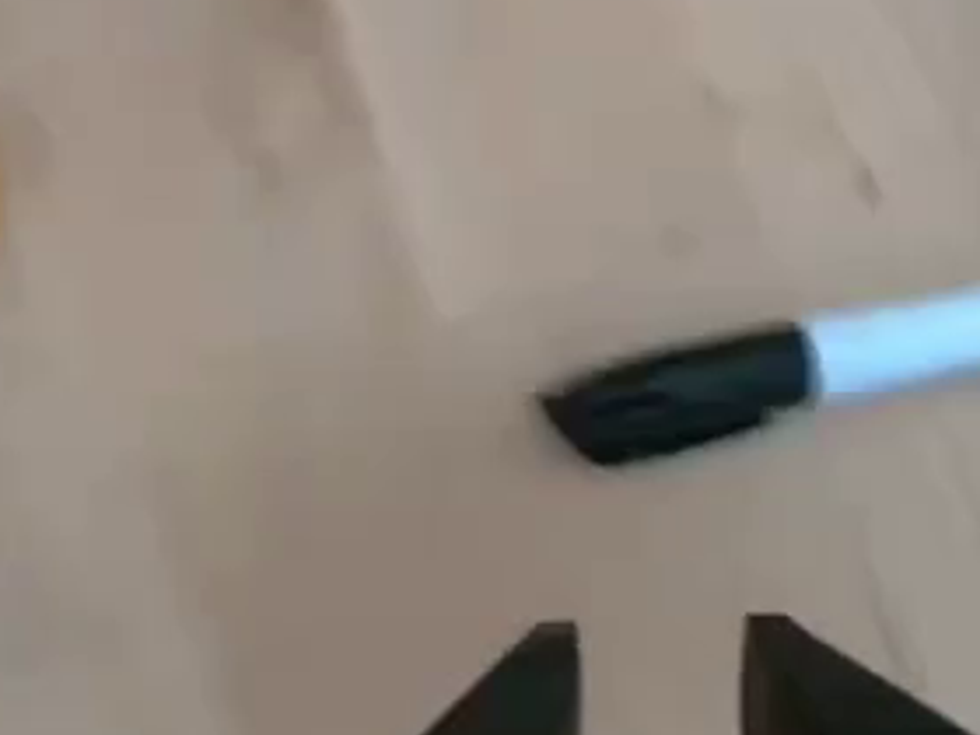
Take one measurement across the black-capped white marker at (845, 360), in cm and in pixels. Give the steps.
True size: about 1.3 cm
Edges: (833, 314), (857, 402)
Size in pixels = sqrt((857 - 833)^2 + (402 - 314)^2) = 91 px
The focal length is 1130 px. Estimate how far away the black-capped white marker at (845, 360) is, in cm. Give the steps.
Depth = focal length * true size / size in pixels = 1130 * 1.3 / 91 = 16.1 cm
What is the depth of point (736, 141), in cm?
15.6
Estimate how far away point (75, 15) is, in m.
0.149
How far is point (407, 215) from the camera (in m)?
0.153
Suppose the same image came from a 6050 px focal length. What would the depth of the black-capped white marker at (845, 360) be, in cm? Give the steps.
Depth = focal length * true size / size in pixels = 6050 * 1.3 / 91 = 86.4 cm
